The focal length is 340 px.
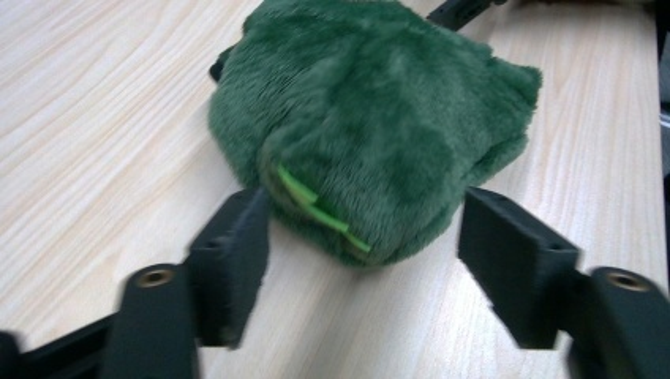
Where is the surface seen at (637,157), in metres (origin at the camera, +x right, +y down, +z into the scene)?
(0.190, -0.021, 0.214)

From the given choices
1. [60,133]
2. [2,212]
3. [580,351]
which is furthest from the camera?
[60,133]

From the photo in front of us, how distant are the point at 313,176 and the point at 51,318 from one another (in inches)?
5.43

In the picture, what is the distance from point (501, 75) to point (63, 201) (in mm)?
233

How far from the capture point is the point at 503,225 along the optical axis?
3.23 inches

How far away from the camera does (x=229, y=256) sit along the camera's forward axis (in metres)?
0.069

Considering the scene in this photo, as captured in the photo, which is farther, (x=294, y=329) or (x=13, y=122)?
(x=13, y=122)

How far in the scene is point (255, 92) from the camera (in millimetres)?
153

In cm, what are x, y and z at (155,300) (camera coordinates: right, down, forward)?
(-3.2, 2.0, 6.0)

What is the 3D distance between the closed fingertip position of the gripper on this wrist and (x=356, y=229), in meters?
0.020

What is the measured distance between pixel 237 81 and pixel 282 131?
0.134 ft

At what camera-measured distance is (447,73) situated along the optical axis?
150 mm

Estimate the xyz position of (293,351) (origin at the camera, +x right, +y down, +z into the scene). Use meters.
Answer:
(-0.019, 0.072, 0.152)

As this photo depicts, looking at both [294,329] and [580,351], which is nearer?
[580,351]

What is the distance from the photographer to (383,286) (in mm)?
168

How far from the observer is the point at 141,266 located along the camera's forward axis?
168 millimetres

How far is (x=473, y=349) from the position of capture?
0.508 ft

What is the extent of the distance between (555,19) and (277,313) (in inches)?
12.24

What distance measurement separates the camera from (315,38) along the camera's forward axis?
15.0 centimetres

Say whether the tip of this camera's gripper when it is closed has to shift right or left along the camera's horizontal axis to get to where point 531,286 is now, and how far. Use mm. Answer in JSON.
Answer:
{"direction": "right", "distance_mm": 32}

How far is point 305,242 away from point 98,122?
0.499 ft

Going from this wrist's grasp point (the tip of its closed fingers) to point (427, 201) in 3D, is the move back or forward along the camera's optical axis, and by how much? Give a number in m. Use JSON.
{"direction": "forward", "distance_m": 0.020}

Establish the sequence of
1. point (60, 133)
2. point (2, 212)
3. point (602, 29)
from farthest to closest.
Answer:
point (602, 29), point (60, 133), point (2, 212)

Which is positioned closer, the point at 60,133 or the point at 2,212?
the point at 2,212

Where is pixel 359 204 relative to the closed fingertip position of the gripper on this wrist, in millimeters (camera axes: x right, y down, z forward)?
(0, -2, 17)

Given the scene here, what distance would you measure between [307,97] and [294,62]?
0.020 m

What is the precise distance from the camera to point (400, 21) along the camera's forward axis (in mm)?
155
